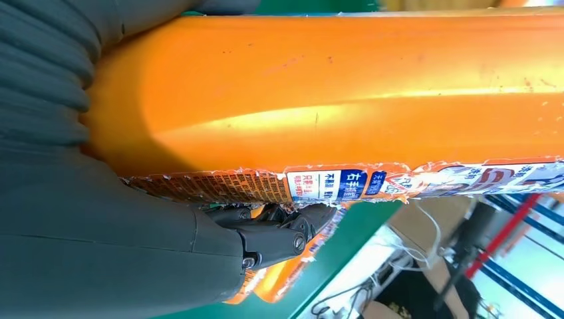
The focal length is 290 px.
Using depth, how far is the spot at pixel x=266, y=292 from the spot at pixel x=302, y=302?
a. 0.319 m
b. 0.648 m
=> a. 0.319 m
In this picture, how far from the camera is the spot at pixel x=418, y=247?
a. 1.246 m
b. 0.721 m
=> b. 0.721 m
Tell me the distance from the viewpoint to the spot at pixel x=302, y=302.
a. 0.691 m
b. 0.458 m
=> a. 0.691 m
How far from the camera would you say the spot at pixel x=266, y=292 is?
a. 0.418 m
b. 1.273 m
c. 0.730 m
d. 0.240 m
=> a. 0.418 m
Could you estimate how far the spot at pixel x=394, y=284 is from the camera?
a. 0.997 m
b. 0.210 m
c. 0.458 m
d. 0.097 m
=> a. 0.997 m
If I drew a straight line from the spot at pixel x=394, y=284 to the spot at pixel x=418, y=247, how long would it be?
a. 0.350 m
b. 0.167 m
=> a. 0.350 m
